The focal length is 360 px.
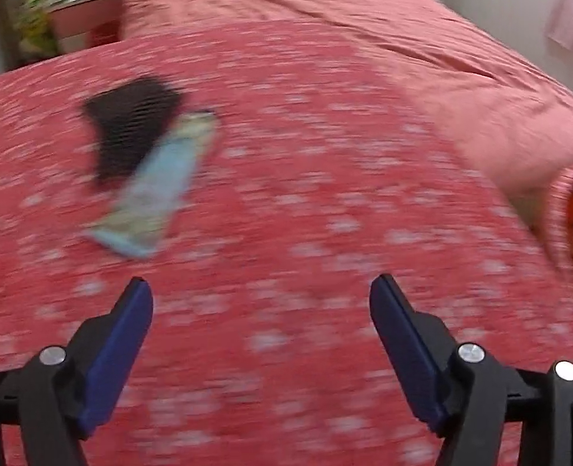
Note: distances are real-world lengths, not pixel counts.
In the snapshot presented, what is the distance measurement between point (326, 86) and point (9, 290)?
29.1 cm

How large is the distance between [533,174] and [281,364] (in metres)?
0.77

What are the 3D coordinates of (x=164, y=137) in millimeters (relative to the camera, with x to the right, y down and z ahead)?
(-82, -63, 227)

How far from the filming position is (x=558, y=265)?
0.21 metres

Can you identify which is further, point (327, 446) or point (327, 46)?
point (327, 46)

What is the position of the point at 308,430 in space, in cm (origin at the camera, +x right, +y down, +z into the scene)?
(1.1, 8.8, 14.4)

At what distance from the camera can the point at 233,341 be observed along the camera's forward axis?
0.17 m

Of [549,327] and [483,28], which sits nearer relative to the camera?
[549,327]

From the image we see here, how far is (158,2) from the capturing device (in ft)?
3.61

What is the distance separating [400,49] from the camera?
95.9cm

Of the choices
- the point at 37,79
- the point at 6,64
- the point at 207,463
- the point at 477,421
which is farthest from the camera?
the point at 6,64

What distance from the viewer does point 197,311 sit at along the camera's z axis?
0.565ft

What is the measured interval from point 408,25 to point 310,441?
1350 millimetres

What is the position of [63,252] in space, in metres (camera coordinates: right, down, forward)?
(-0.129, 0.014, 0.183)

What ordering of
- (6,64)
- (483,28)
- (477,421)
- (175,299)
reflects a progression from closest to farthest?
1. (477,421)
2. (175,299)
3. (6,64)
4. (483,28)

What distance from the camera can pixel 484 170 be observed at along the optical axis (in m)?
0.64

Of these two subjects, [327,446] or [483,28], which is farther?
[483,28]

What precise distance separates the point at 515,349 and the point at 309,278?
5.00 inches

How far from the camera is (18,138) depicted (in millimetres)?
241

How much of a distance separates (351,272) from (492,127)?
0.73 m

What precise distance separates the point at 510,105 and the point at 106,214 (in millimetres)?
987

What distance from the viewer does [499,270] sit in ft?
0.65

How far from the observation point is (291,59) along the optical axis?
0.33 meters
